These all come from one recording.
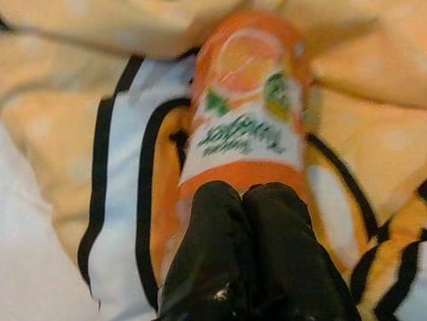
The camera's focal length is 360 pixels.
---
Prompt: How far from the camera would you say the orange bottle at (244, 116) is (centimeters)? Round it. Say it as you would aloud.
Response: fourteen centimetres

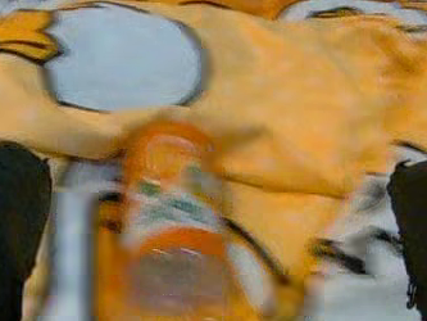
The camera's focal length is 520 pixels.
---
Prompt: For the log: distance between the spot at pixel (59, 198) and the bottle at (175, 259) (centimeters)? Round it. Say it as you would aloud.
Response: seven centimetres

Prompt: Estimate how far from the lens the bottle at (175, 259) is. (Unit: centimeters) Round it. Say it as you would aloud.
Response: twenty-three centimetres

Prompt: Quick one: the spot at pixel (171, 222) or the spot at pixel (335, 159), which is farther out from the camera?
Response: the spot at pixel (335, 159)

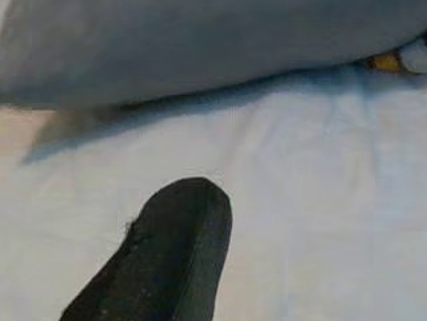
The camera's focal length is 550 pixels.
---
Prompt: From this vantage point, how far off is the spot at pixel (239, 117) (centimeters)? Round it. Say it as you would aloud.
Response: forty-four centimetres

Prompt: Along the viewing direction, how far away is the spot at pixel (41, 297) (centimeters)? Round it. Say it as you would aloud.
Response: thirty-six centimetres

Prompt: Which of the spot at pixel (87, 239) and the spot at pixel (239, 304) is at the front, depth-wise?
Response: the spot at pixel (239, 304)

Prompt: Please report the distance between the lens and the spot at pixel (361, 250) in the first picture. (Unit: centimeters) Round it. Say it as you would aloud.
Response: fourteen centimetres

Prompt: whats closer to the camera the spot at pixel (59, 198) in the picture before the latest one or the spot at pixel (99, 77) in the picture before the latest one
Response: the spot at pixel (59, 198) in the picture before the latest one

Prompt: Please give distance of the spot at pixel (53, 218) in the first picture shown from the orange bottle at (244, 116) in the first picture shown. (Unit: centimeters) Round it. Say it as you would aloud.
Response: ten centimetres

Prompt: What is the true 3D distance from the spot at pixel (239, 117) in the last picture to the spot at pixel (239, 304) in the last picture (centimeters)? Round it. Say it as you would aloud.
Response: eighteen centimetres

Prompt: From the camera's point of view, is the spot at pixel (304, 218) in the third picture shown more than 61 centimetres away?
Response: nope

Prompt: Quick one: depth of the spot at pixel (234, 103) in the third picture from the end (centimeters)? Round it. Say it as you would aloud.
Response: fifteen centimetres

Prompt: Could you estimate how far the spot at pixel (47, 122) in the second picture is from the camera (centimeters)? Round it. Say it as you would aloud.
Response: twenty-eight centimetres

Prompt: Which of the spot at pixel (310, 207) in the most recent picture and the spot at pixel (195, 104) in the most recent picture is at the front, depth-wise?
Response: the spot at pixel (310, 207) in the most recent picture

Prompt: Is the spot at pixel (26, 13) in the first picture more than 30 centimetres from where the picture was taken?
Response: nope

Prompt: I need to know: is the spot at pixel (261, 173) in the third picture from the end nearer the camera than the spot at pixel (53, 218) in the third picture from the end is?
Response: yep

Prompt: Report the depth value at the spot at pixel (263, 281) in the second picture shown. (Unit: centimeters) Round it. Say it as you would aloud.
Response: twenty-six centimetres

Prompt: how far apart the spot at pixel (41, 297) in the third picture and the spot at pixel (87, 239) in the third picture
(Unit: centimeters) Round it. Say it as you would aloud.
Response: five centimetres

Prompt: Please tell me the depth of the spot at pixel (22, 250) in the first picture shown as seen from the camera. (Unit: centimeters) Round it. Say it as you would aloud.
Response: seventeen centimetres

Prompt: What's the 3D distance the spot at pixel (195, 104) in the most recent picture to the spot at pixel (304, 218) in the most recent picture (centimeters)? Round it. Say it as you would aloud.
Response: seventeen centimetres

